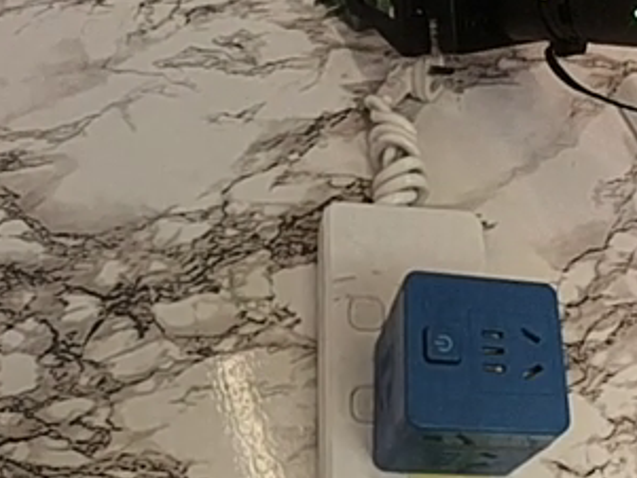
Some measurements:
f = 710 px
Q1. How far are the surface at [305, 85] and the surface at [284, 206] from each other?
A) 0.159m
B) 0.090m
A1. B

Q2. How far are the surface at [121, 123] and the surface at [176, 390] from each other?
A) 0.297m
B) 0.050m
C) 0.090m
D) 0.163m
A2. D

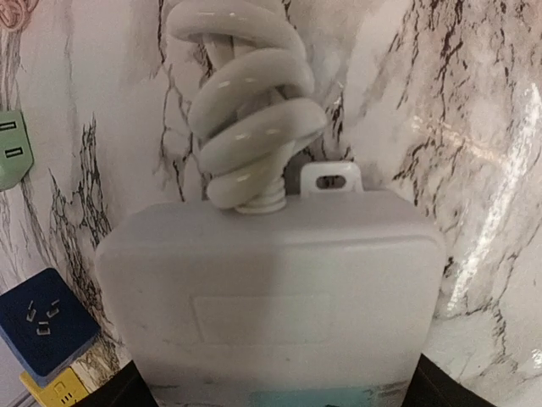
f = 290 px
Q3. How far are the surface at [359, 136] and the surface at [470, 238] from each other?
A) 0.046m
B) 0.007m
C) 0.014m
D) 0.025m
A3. A

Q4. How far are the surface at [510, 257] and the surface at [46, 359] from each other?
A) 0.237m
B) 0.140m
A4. A

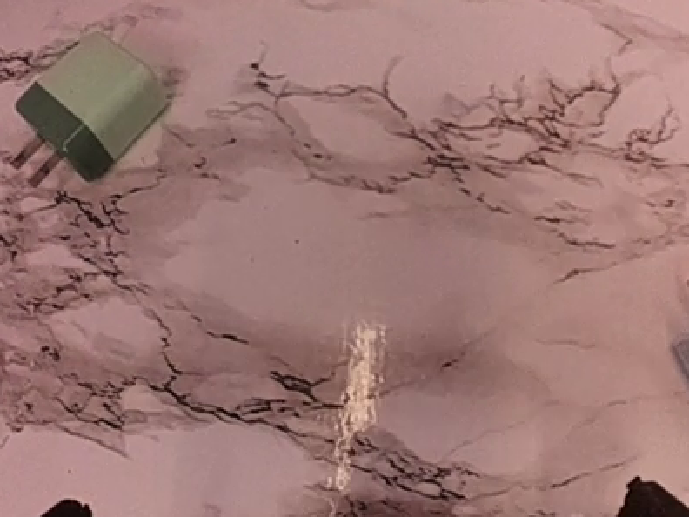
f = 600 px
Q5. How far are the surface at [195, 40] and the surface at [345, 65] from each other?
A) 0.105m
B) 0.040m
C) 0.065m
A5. C

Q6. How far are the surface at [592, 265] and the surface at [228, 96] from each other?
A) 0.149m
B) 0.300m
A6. A

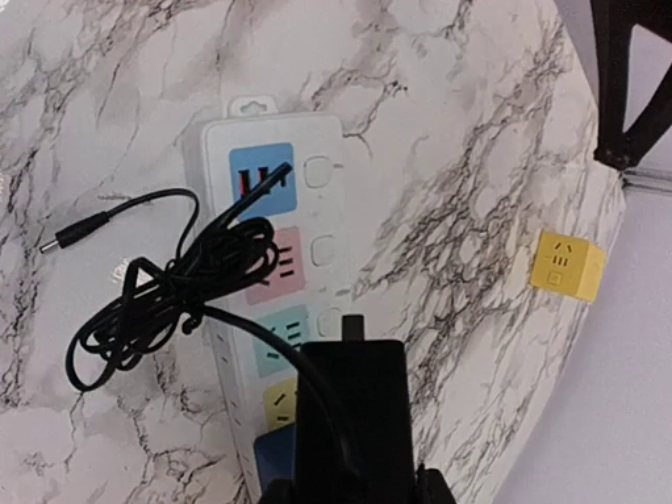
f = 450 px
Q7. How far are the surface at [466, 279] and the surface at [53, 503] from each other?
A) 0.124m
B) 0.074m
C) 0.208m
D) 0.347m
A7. D

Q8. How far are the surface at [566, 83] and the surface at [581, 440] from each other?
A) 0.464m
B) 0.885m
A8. A

